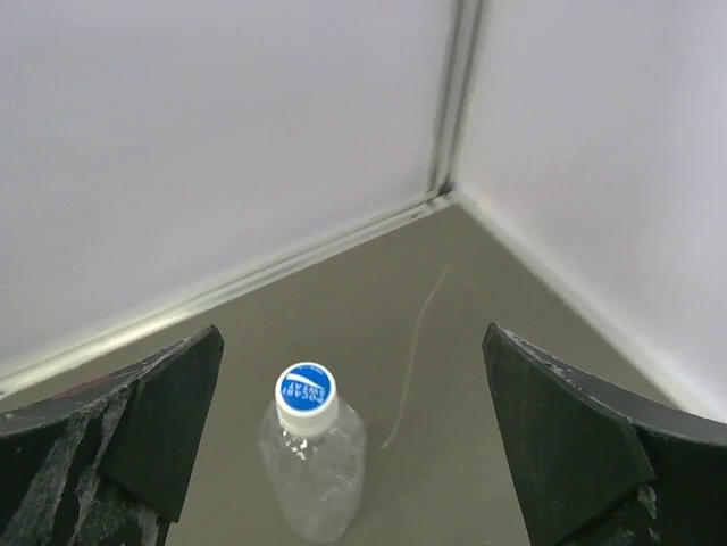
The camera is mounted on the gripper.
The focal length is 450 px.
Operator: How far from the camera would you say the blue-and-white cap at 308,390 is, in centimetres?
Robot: 21.5cm
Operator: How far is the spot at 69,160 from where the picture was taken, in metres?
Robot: 0.398m
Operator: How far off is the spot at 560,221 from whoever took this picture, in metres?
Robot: 0.528m
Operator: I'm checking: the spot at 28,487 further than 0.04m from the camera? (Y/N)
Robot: Y
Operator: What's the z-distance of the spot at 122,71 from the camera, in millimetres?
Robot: 372mm
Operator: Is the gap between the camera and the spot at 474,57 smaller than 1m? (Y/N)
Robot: Y
